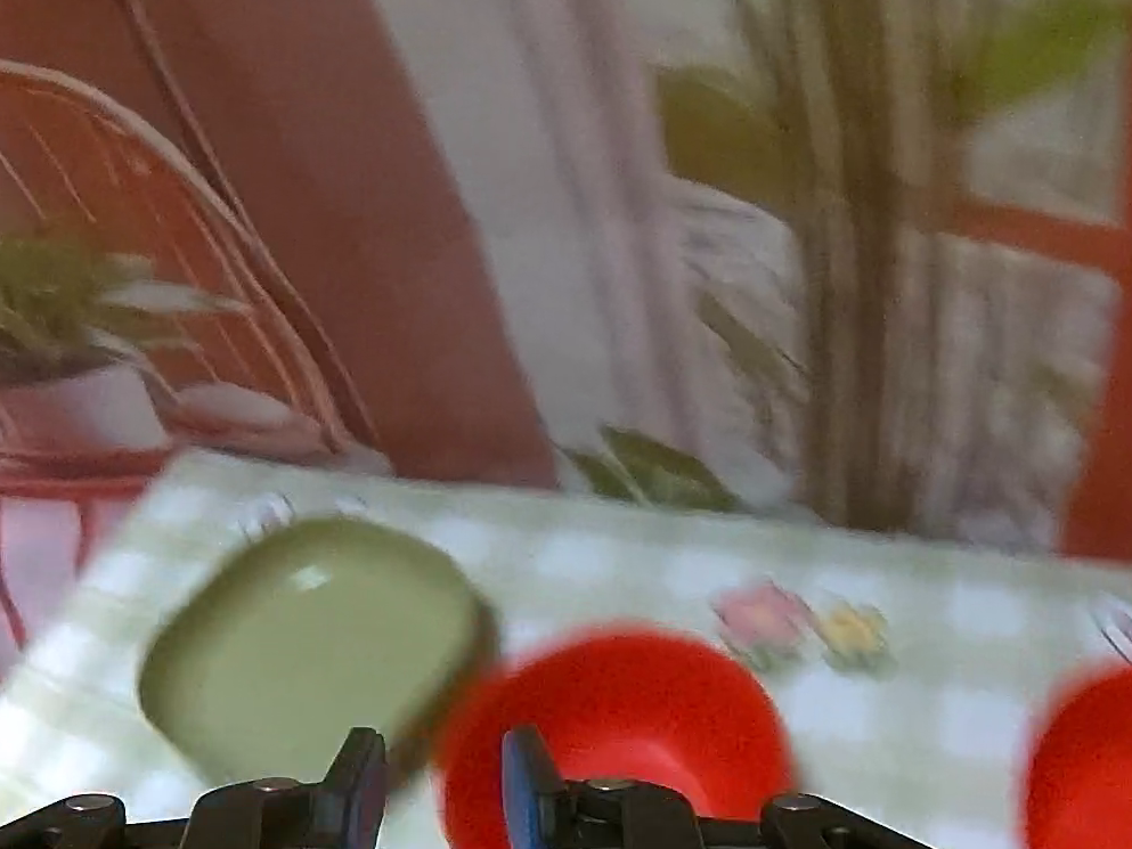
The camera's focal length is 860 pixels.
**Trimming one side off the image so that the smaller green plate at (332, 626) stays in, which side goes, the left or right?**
right

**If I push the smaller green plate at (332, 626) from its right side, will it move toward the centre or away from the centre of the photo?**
away from the centre

